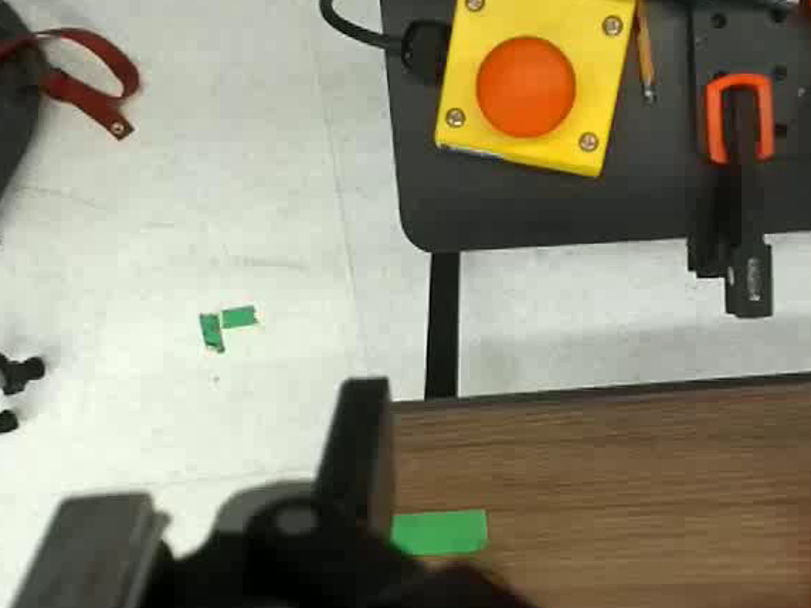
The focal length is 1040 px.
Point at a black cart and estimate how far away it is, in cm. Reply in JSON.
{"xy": [547, 209], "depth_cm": 50.9}
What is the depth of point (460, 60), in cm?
43.6
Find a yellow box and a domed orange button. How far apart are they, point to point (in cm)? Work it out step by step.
Yellow box: at (567, 10), depth ≈ 42.1 cm
Domed orange button: at (525, 84), depth ≈ 40.1 cm
Offset in the image plane ≈ 3.8 cm
Depth offset = 42.1 - 40.1 = 2.0 cm
Distance = √(offset in the image plane² + depth offset²) = √(3.8² + 2.0²) = 4.3 cm
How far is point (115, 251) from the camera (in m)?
1.30
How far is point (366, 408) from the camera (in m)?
0.14
